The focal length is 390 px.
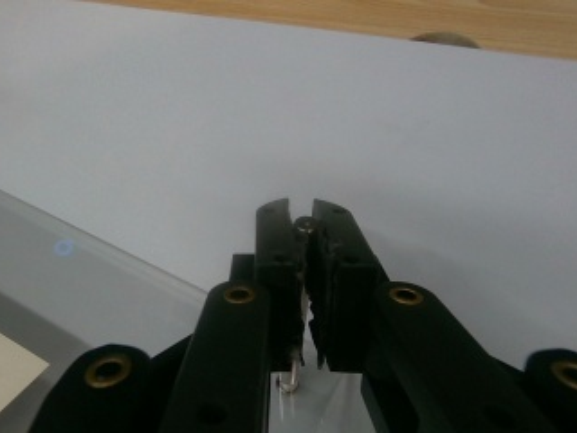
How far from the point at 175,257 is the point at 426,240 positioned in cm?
10.4

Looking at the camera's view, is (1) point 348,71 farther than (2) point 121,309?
Yes

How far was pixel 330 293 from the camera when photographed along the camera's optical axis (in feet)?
0.263

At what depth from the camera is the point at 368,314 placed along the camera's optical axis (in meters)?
0.077

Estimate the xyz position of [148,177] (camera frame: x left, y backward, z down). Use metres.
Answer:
(0.072, -0.197, -0.020)

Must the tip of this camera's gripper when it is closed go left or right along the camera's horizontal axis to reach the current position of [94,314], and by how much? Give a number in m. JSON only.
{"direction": "left", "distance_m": 0.084}

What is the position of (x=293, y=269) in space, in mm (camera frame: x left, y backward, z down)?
(-1, -80, 11)

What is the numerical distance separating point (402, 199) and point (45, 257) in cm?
16.8

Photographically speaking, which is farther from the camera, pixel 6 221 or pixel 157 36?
pixel 157 36

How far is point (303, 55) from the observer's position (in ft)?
0.734

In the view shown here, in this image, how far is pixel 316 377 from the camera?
126mm

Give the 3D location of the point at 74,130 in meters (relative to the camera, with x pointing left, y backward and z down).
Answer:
(0.130, -0.230, -0.052)

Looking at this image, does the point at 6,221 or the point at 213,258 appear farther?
the point at 6,221

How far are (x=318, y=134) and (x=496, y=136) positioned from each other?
7.7 centimetres

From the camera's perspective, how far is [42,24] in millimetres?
311

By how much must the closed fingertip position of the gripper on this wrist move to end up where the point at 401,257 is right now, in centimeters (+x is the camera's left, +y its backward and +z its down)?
(-4.2, -3.9, 0.9)

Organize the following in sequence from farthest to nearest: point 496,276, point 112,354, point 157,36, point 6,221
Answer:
1. point 157,36
2. point 6,221
3. point 496,276
4. point 112,354

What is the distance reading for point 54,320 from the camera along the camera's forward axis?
0.164m

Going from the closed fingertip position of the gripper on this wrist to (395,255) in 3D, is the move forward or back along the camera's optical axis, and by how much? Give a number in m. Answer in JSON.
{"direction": "forward", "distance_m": 0.040}

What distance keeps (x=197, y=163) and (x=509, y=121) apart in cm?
14.3

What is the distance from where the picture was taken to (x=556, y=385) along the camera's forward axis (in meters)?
0.056

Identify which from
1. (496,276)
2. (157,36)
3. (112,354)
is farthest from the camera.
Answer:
(157,36)

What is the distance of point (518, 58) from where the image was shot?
192 millimetres

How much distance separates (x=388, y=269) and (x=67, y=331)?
135 millimetres

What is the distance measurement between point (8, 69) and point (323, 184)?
274 millimetres

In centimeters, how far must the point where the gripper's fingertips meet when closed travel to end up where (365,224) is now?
5.8

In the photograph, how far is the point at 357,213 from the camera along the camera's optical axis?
0.165 metres
